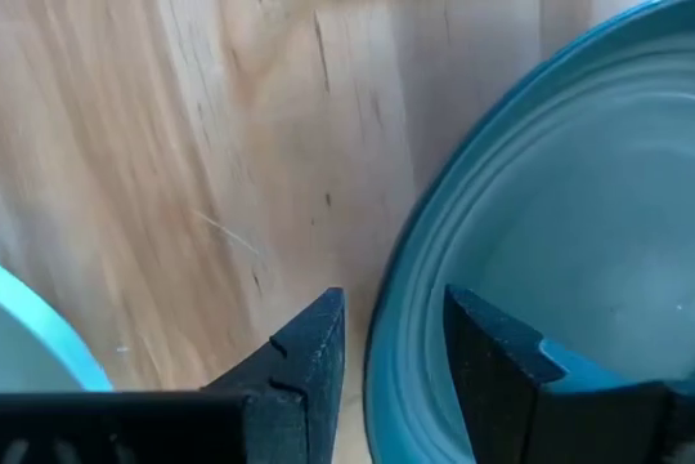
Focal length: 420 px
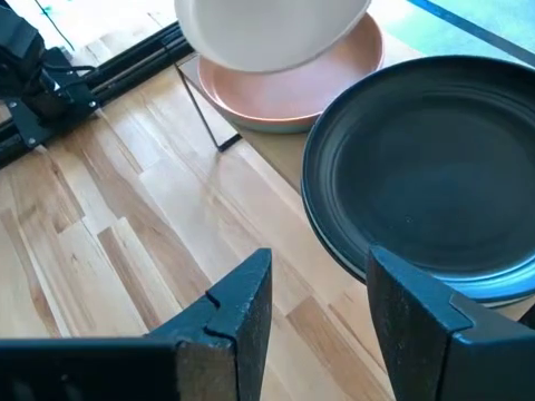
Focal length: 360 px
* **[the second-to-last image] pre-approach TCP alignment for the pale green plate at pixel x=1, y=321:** 10 cm left, 0 cm down
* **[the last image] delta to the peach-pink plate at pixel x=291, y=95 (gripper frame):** 1 cm left, 3 cm up, 28 cm forward
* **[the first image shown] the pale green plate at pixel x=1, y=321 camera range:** 11 cm
